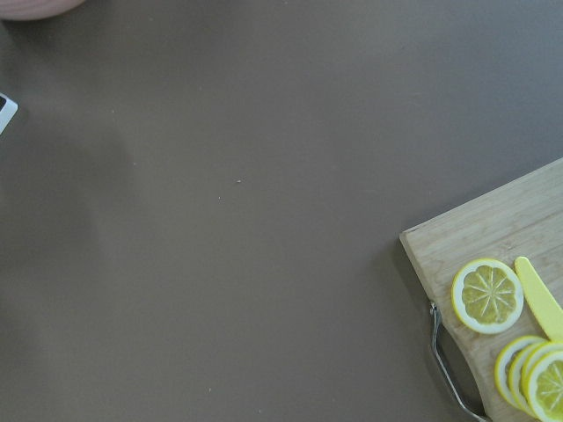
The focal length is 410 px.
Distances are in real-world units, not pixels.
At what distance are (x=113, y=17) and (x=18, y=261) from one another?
22.9 centimetres

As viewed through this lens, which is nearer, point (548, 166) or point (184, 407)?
point (184, 407)

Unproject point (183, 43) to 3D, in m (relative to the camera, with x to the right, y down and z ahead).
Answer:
(-0.089, -0.153, 0.368)

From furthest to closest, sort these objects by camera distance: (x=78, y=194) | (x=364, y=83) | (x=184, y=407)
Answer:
(x=364, y=83) > (x=78, y=194) > (x=184, y=407)

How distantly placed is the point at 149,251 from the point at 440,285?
0.236m

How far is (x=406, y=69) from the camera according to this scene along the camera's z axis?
372 millimetres

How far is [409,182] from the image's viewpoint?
0.355 metres

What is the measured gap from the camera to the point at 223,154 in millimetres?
353

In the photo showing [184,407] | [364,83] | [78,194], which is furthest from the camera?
[364,83]

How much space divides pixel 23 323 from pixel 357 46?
0.369 meters

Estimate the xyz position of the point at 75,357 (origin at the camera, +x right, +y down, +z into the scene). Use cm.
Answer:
(-16.3, 11.4, 32.3)

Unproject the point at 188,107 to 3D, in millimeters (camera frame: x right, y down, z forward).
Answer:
(-82, -93, 358)

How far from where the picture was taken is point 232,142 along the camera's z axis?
355 millimetres

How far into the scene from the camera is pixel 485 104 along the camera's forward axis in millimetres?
369

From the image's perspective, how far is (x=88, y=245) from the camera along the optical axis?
1.104 feet

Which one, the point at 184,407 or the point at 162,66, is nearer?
the point at 184,407

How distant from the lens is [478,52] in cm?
37.8

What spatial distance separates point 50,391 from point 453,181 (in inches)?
14.64

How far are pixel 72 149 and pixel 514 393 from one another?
1.324ft

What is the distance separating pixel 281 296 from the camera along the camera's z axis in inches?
13.22

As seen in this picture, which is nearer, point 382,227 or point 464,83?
point 382,227

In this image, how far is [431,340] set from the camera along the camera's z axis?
1.087 feet

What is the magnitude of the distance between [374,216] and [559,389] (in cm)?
18.6
